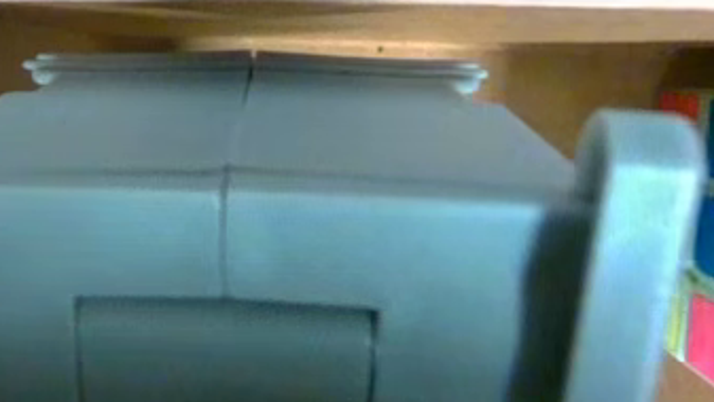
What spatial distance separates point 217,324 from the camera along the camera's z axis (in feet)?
0.191

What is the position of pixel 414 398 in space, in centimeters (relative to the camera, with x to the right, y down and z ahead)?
(0.5, 1.7, 6.3)

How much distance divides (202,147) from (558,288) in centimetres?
3.2

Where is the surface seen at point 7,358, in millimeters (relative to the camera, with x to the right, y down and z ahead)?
(-30, 14, 57)

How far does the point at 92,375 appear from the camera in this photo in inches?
2.31

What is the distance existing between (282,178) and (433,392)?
2.3 cm

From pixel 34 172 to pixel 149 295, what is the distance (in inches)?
0.55

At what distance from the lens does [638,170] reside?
54 mm

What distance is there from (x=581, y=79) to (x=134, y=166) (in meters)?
0.126

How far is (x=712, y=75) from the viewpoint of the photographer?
0.525 ft

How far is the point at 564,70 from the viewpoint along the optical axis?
0.515 ft

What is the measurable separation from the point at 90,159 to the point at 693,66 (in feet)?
0.473

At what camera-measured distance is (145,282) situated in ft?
0.183

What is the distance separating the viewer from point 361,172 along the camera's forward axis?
5.7 cm

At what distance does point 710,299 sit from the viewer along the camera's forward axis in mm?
149

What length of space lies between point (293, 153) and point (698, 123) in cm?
11.7

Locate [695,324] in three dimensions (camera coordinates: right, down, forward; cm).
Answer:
(6.6, 2.4, 15.4)

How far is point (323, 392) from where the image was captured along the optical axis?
0.204 ft
